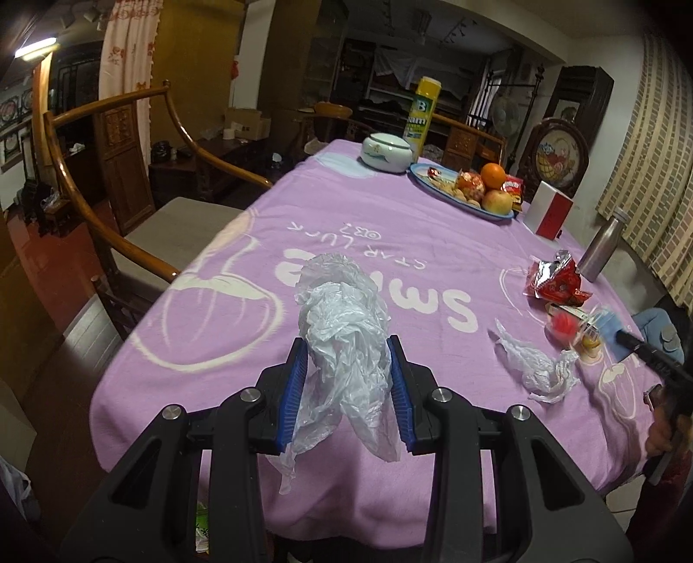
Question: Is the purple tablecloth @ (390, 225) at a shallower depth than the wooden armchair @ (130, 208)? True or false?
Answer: true

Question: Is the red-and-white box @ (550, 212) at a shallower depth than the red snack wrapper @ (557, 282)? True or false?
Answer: false

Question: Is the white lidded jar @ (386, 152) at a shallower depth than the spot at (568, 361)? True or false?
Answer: false

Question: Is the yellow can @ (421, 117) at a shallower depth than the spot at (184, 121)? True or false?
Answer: true

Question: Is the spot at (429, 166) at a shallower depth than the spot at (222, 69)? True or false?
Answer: true

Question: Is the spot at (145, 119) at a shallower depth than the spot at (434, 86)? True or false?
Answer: false

